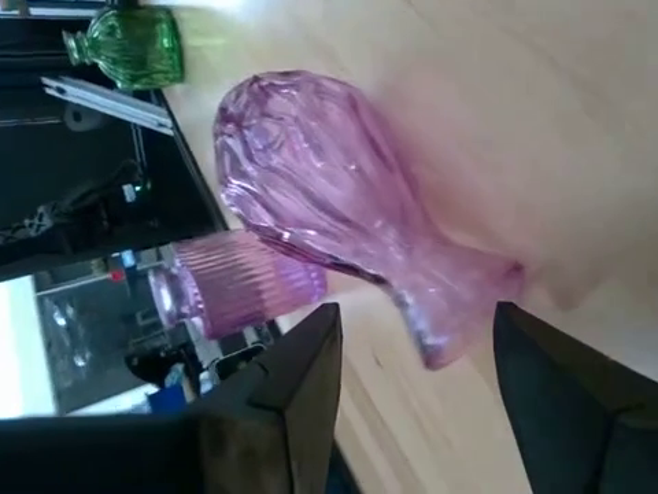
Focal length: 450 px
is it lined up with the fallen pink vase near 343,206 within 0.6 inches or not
no

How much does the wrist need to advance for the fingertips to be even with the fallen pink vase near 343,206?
3.4 centimetres

